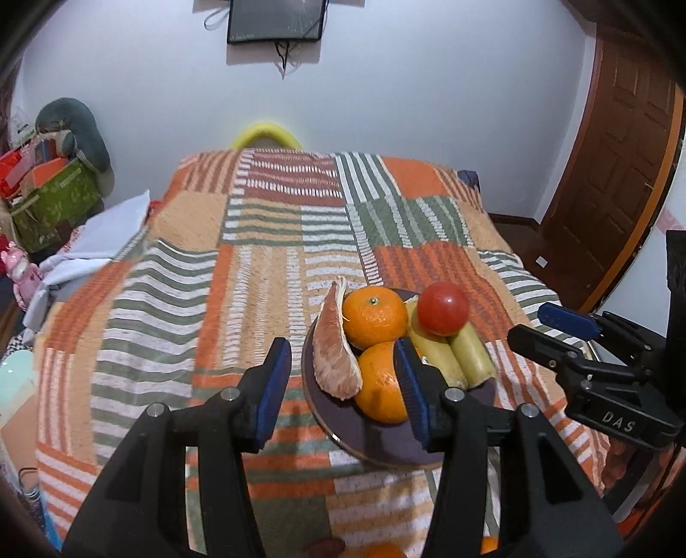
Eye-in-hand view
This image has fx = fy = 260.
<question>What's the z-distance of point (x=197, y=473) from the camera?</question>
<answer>~14.1 cm</answer>
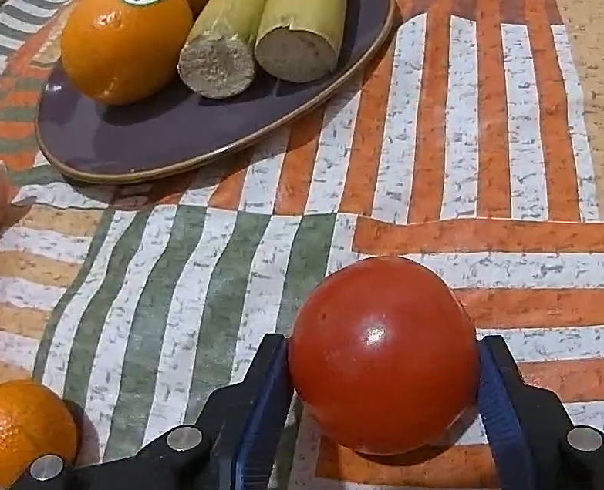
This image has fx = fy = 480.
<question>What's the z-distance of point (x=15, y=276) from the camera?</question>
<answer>~18.7 cm</answer>
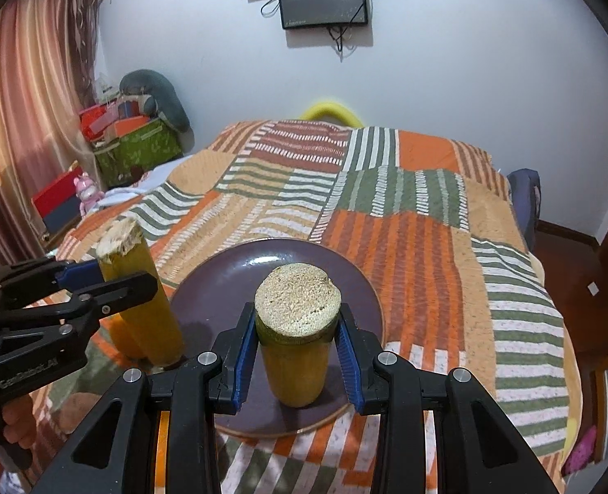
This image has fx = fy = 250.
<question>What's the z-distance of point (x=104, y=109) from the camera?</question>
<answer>~112.9 cm</answer>
